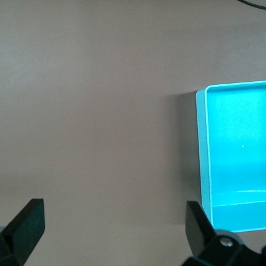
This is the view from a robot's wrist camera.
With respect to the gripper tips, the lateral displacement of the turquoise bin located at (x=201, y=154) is 0.175 m right.
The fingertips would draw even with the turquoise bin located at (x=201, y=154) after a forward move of 0.393 m.
